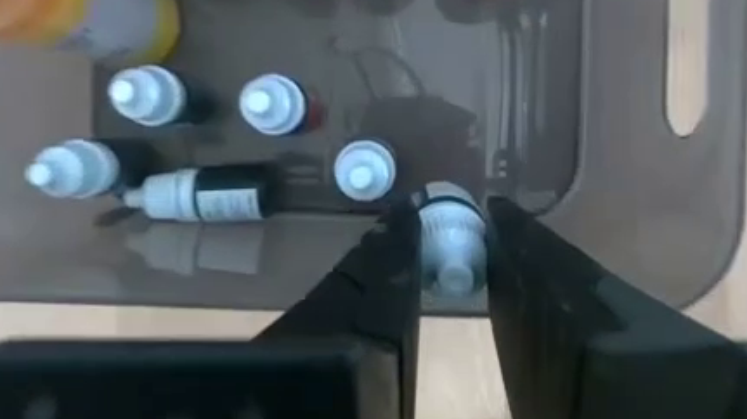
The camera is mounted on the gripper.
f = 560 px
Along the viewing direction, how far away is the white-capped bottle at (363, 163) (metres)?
0.165 metres.
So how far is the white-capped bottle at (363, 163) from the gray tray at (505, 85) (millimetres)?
70 millimetres.
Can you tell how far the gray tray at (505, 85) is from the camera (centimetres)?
20.5 centimetres.
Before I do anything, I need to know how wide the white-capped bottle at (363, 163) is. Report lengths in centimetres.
1.8 centimetres.
